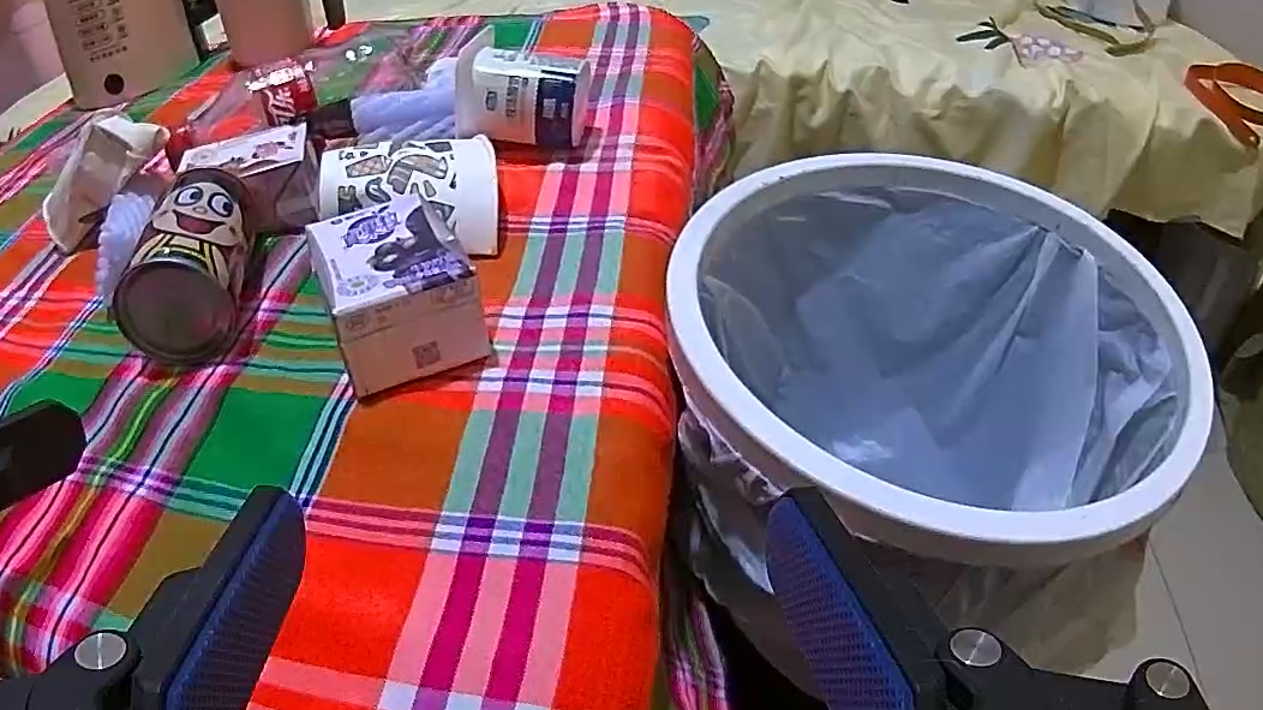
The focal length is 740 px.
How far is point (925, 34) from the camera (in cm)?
71.5
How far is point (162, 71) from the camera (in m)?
0.589
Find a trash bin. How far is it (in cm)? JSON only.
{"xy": [923, 340], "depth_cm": 35.9}
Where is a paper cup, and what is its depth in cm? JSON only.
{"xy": [450, 172], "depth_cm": 31.8}
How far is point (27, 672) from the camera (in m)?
0.173
